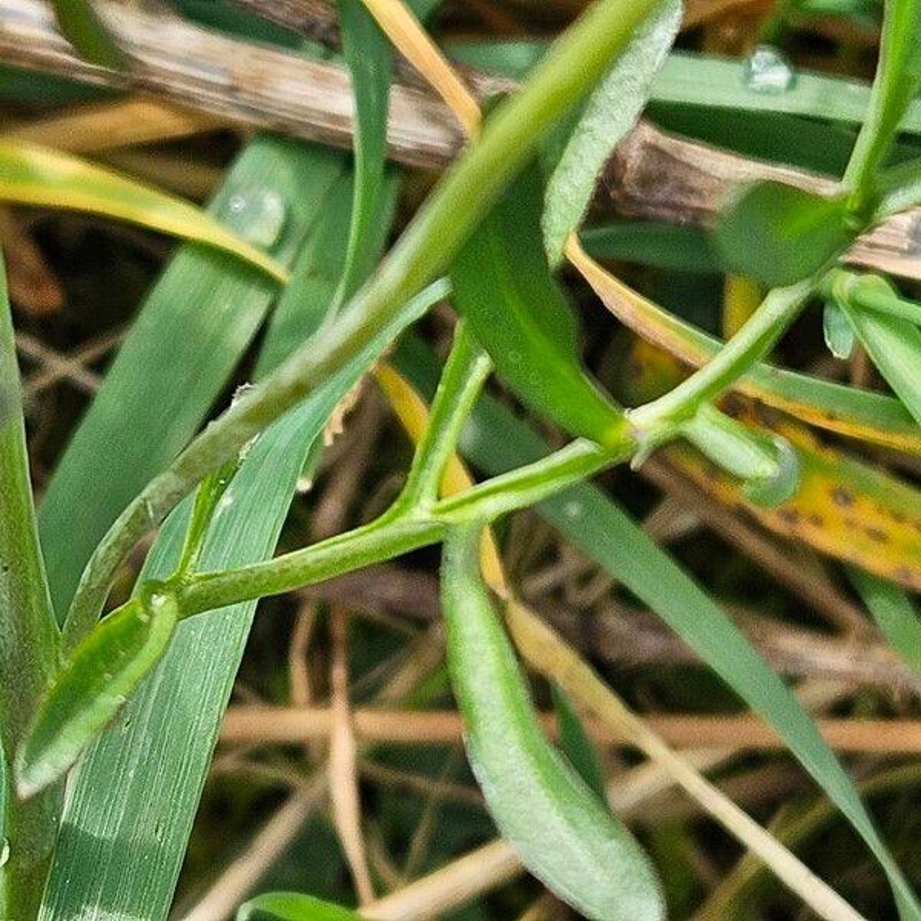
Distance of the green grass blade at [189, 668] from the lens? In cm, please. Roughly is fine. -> 12 cm, roughly.
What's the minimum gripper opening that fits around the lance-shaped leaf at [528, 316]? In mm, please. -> About 5 mm.
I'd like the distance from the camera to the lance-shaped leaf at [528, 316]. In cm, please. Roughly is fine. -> Somewhere near 10 cm.
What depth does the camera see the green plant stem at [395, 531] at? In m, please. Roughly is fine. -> About 0.10 m.
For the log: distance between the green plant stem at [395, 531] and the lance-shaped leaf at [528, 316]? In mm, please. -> It comes to 13 mm.
